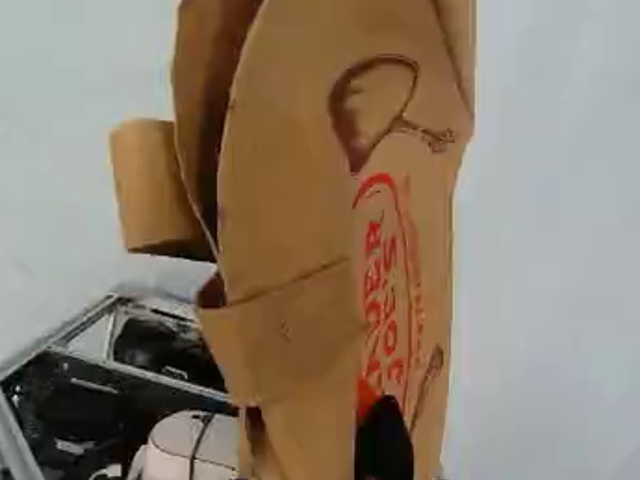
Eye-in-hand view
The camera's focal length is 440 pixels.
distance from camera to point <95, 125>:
0.803 metres
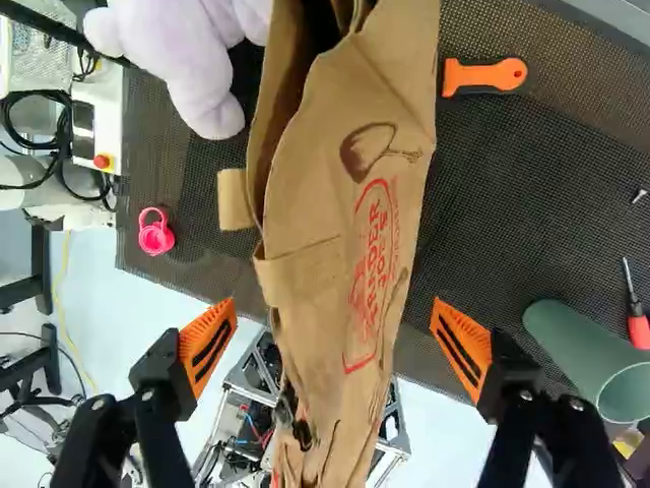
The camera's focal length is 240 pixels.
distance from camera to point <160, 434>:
0.089 metres
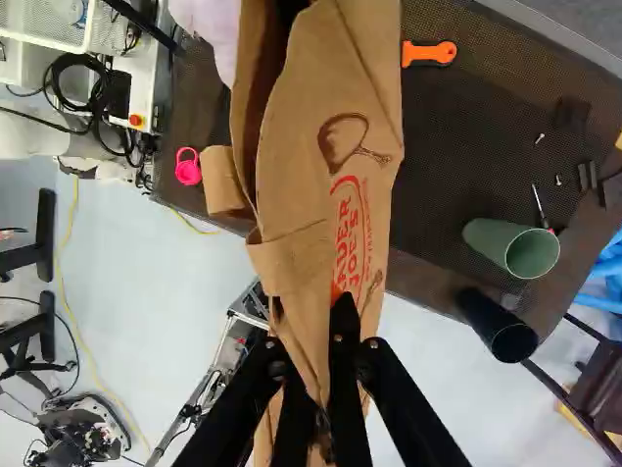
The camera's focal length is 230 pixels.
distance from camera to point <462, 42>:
0.460 metres
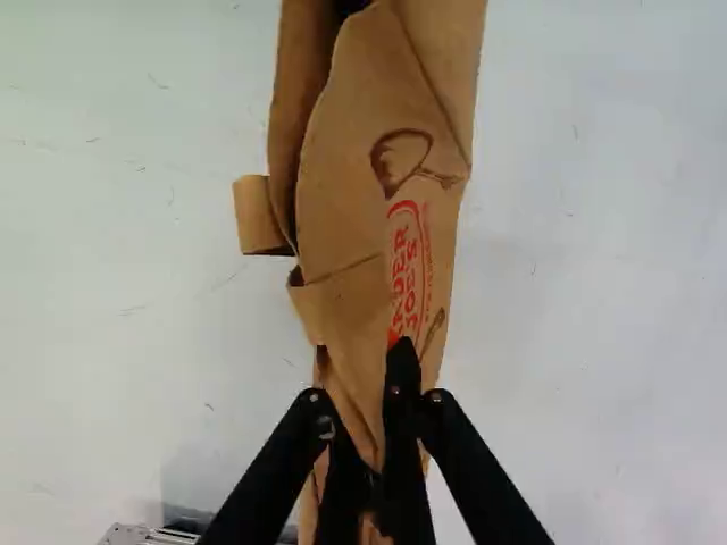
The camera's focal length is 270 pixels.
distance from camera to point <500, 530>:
0.079 metres
